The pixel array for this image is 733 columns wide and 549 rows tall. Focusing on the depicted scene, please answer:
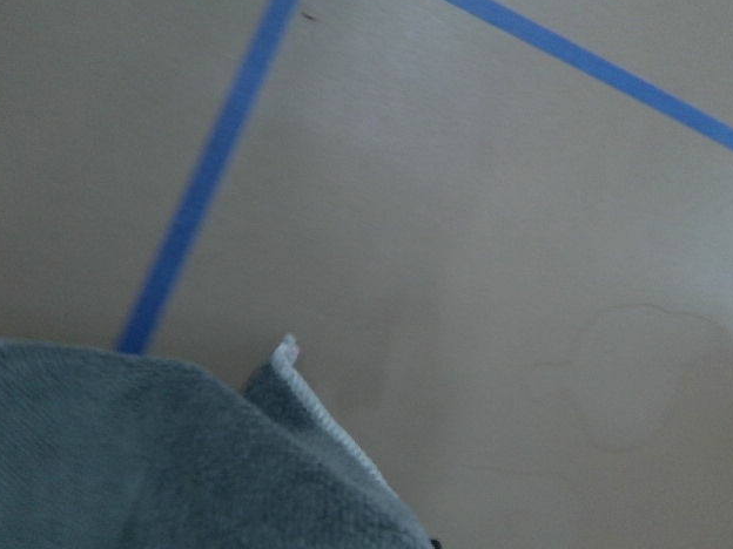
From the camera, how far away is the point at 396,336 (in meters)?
0.222

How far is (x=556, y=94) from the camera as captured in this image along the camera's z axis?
0.244 metres

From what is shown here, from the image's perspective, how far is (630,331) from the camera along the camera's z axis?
253 mm

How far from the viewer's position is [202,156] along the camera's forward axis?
203 millimetres

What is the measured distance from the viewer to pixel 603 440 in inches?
9.78

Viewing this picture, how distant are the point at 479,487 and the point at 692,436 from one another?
0.114 m

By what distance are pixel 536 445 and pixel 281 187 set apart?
15.6 centimetres

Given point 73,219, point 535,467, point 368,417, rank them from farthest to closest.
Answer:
point 535,467
point 368,417
point 73,219

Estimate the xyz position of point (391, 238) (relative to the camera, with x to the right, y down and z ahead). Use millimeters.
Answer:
(10, -15, 222)

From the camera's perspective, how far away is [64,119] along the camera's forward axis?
0.625 ft

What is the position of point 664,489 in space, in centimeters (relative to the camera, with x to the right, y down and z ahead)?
(14.1, 10.2, 25.7)

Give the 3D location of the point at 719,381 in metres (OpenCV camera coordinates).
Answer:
(0.174, 0.053, 0.267)

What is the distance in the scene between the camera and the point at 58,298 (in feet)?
0.620

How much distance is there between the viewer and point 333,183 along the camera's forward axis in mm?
216

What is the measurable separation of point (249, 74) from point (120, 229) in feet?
0.248

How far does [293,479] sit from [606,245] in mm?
178

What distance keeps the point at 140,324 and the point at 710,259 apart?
261mm

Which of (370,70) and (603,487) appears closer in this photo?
(370,70)

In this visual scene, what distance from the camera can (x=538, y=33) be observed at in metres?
0.242

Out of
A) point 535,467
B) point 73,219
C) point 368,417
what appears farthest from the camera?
point 535,467

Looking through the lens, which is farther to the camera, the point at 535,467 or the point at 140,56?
the point at 535,467

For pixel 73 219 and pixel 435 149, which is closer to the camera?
pixel 73 219

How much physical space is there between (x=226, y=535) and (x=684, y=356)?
0.224 meters
